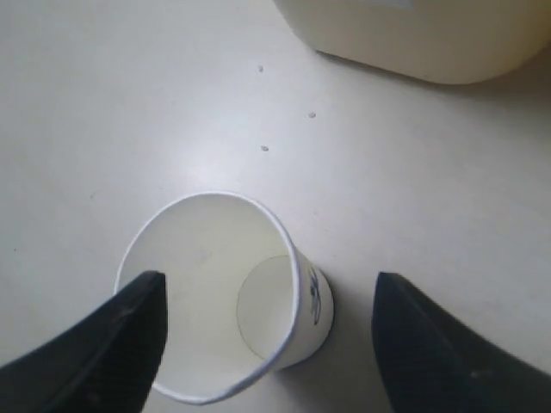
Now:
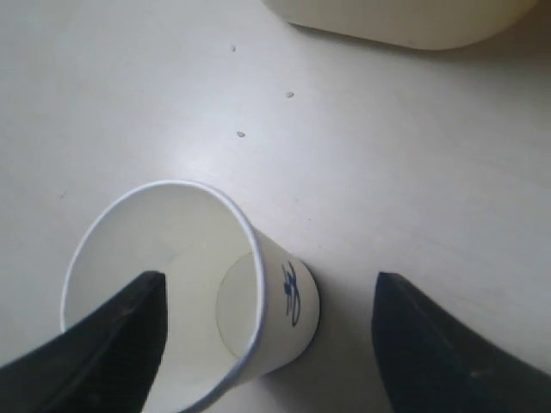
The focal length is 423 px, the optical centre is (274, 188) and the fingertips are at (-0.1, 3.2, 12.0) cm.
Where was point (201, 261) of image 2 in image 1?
[228, 263]
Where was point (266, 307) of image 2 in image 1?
[300, 306]
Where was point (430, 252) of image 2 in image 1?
[435, 266]
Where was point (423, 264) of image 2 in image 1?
[428, 276]
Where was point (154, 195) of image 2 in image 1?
[199, 204]
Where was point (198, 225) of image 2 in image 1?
[231, 231]
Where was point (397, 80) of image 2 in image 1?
[412, 109]
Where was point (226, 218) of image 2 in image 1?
[263, 226]
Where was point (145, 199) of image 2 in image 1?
[190, 207]
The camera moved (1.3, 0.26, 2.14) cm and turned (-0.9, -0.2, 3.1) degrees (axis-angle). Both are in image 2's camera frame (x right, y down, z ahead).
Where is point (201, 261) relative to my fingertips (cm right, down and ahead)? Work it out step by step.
In image 1: (228, 263)
Lens distortion: small
With the camera's turn undone = (228, 263) rotated by (0.9, 0.2, -3.1) degrees = (234, 258)
Disparity in x = 234 − 201 = 33 px
Pixels from centre = 234 − 274 = -40 px
Depth = (focal length × move right − pixels from centre × move ahead) ÷ disparity = (423 × 1.3 − (-40) × 2.14) ÷ 33 = (549.9 − (-85.6)) ÷ 33 = 635.5 ÷ 33 = 19.3 cm
Right of the camera = (x − centre x) × depth ÷ focal length = (201 − 274) × 19.3 ÷ 423 = -3.3 cm
Down from the camera = (y − centre y) × depth ÷ focal length = (261 − 188) × 19.3 ÷ 423 = 3.3 cm
Offset = (right, down, depth) − fingertips = (-3.3, 3.3, 19.3) − (-0.1, 3.2, 12.0) = (-3.2, 0.1, 7.3) cm
If I closed now, would that point be between the fingertips? no
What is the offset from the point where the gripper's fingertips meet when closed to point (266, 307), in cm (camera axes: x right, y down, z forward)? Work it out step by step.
In image 1: (300, 306)
Lens distortion: small
With the camera's turn undone = (300, 306) rotated by (0.9, 0.2, -3.1) degrees = (308, 297)
Disparity in x = 308 − 266 = 42 px
Pixels from centre = 308 − 274 = 34 px
Depth = (focal length × move right − pixels from centre × move ahead) ÷ disparity = (423 × 1.3 − 34 × 2.14) ÷ 42 = (549.9 − 72.76) ÷ 42 = 477.14 ÷ 42 = 11.4 cm
Right of the camera = (x − centre x) × depth ÷ focal length = (266 − 274) × 11.4 ÷ 423 = -0.2 cm
Down from the camera = (y − centre y) × depth ÷ focal length = (307 − 188) × 11.4 ÷ 423 = 3.2 cm
Offset = (right, down, depth) − fingertips = (-0.2, 3.2, 11.4) − (-0.1, 3.2, 12.0) = (-0.1, 0.0, -0.6) cm
If I closed now, would that point be between the fingertips? yes
